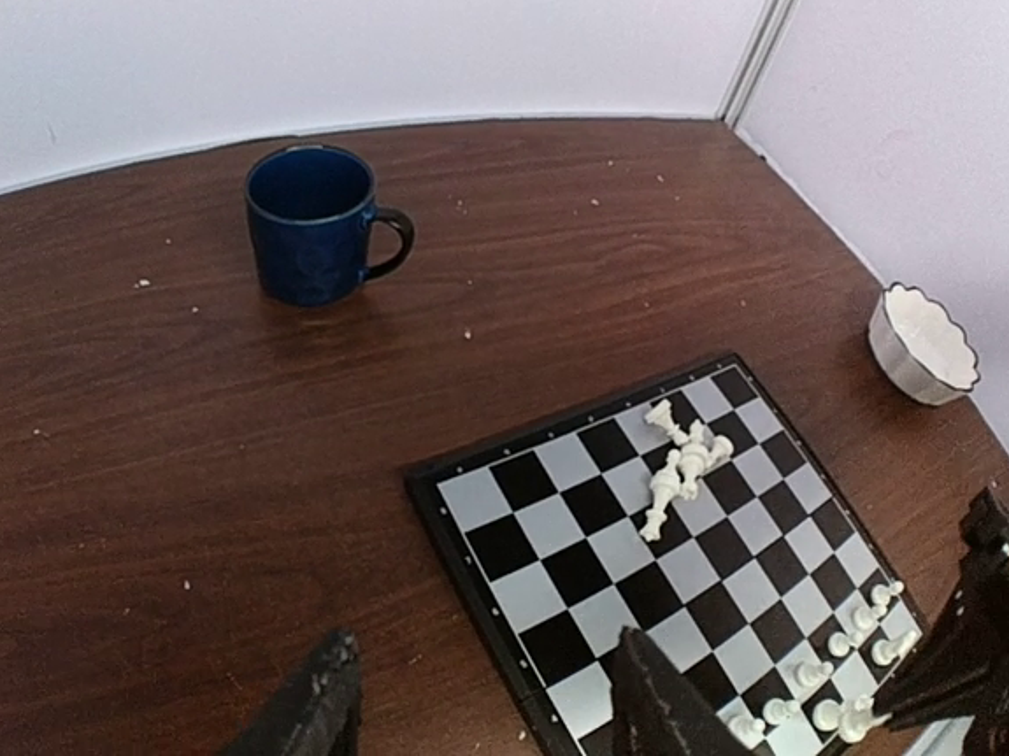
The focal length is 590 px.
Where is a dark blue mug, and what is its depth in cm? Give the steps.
Location: (309, 193)
Edges: (315, 146), (345, 296)
Size in the image = sqrt((345 - 315)^2 + (296 - 146)^2) = 153 px
True size ≈ 11.1 cm
Depth = focal length * true size / size in the image = 590 * 11.1 / 153 = 42.8 cm
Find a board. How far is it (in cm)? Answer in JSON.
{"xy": [760, 567], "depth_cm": 32.6}
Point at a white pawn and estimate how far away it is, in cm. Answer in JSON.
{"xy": [780, 711], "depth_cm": 26.5}
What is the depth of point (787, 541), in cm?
34.1
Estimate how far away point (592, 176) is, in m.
0.592
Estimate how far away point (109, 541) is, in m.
0.281
